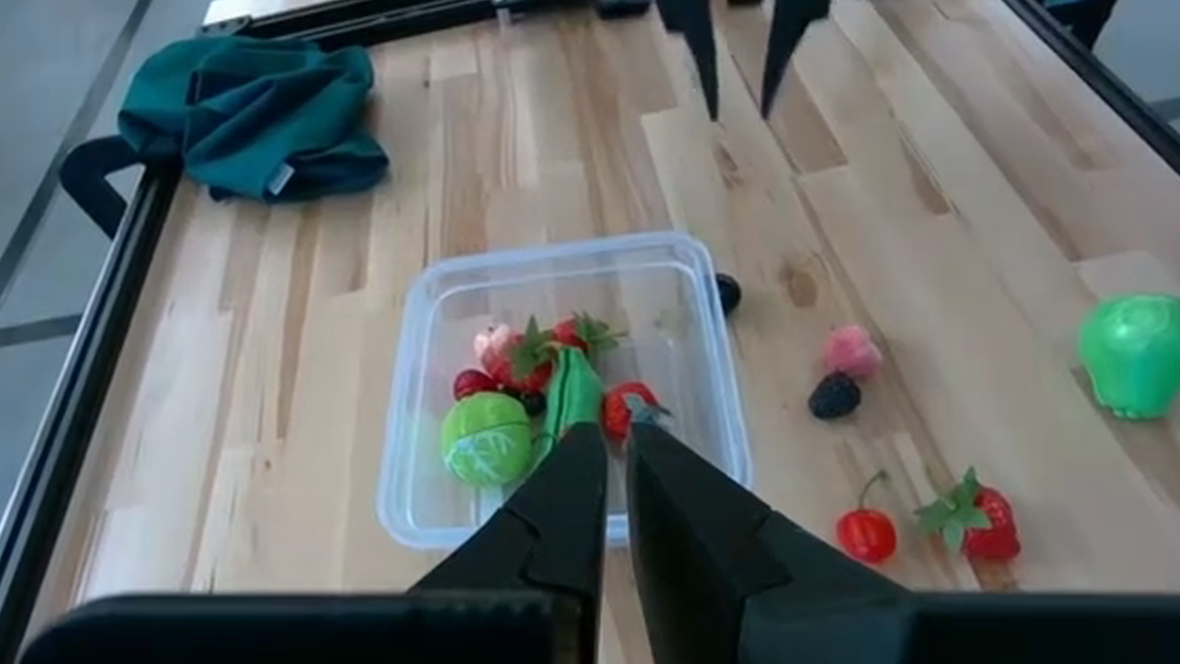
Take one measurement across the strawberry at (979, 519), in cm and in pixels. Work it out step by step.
Actual span ≈ 3.3 cm
Opposite edges: (951, 548), (1003, 496)
Span in pixels = √((1003 - 951)² + (548 - 496)²) = 74 px
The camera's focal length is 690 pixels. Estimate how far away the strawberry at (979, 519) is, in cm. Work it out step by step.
Distance from the camera = focal length × actual span / span in pixels = 690 × 3.3 / 74 = 30.8 cm
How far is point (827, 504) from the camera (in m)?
0.337
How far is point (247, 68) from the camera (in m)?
0.593
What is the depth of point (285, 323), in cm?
46.2
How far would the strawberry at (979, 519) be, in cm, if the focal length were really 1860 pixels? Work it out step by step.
Distance from the camera = focal length × actual span / span in pixels = 1860 × 3.3 / 74 = 82.9 cm
